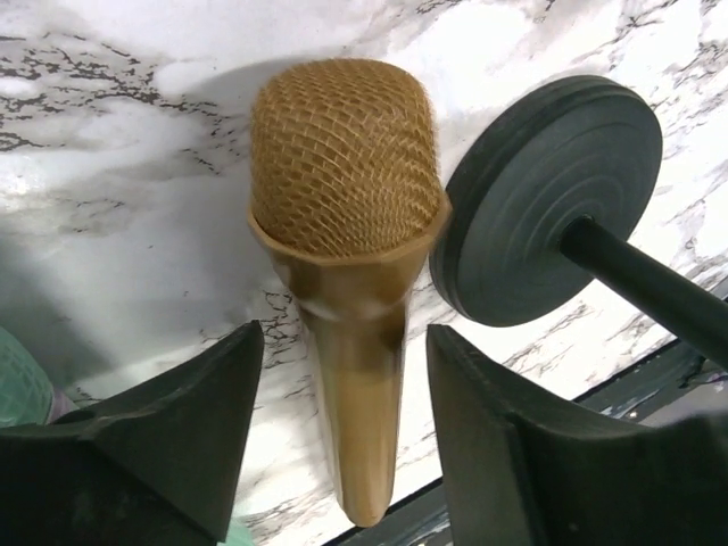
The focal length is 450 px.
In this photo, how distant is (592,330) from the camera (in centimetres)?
28.9

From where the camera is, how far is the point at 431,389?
14.0cm

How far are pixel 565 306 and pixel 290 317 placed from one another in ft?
0.550

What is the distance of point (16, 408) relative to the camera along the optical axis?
0.099m

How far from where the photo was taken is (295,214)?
0.302ft

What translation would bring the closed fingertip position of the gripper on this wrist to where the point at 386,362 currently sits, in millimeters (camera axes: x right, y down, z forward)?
(12, 6, -16)

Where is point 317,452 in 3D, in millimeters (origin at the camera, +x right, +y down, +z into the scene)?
(-25, 88, 224)

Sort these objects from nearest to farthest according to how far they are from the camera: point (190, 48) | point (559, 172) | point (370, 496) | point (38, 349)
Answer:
point (190, 48) → point (38, 349) → point (559, 172) → point (370, 496)

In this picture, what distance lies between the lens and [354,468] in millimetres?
178

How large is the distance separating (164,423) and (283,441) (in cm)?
14.0

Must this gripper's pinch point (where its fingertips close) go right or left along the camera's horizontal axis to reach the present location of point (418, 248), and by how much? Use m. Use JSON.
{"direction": "right", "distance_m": 0.018}

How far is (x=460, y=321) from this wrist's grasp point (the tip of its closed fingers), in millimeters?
84

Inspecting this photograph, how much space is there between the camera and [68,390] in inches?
5.45

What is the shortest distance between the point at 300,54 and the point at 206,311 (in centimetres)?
8.3

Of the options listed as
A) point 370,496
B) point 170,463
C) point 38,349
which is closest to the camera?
point 170,463

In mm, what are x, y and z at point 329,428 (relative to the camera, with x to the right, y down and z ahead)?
(-14, 56, 166)

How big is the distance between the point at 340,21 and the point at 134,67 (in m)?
0.051

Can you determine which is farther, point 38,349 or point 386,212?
point 38,349

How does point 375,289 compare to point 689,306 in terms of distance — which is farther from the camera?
point 689,306

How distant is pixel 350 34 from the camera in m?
0.115

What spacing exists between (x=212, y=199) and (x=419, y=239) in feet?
0.203

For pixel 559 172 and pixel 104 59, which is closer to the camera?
pixel 104 59

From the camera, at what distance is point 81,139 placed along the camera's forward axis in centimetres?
10.2

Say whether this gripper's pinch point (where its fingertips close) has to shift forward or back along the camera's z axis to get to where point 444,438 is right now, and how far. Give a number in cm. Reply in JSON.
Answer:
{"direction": "back", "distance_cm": 3.1}

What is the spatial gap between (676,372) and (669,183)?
0.285m

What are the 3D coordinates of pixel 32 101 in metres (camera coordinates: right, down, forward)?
(-0.072, -0.038, 0.094)

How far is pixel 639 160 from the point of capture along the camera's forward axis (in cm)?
17.8
